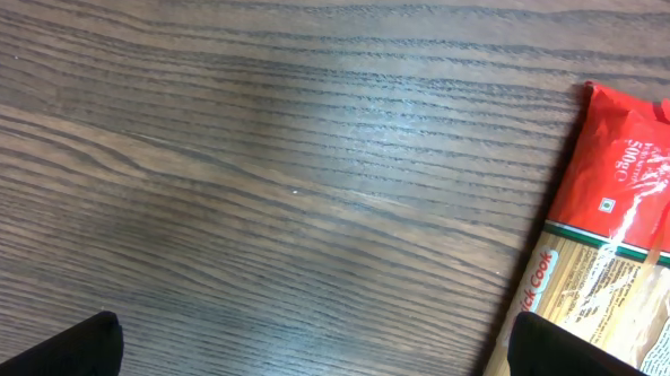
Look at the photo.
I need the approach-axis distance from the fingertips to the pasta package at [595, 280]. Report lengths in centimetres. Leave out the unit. 6.3
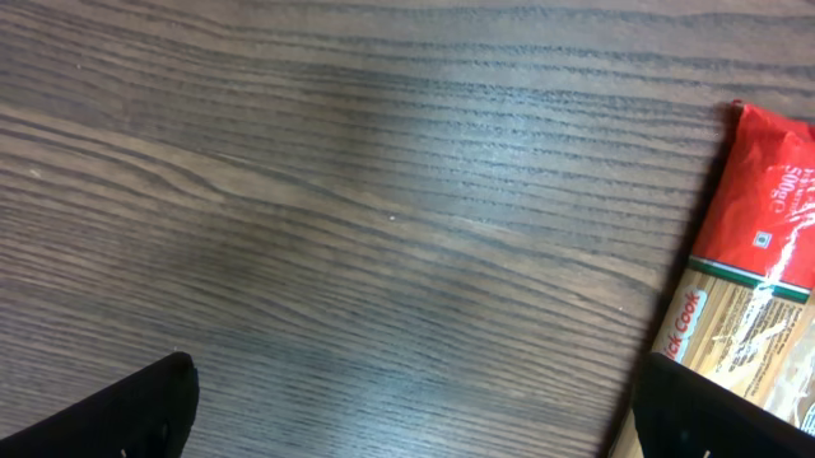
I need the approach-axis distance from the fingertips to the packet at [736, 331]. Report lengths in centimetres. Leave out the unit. 6.1
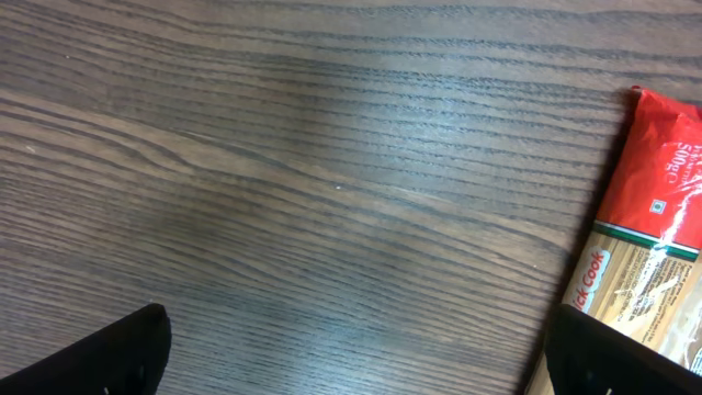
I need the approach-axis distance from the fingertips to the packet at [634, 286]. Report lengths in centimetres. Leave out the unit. 5.3
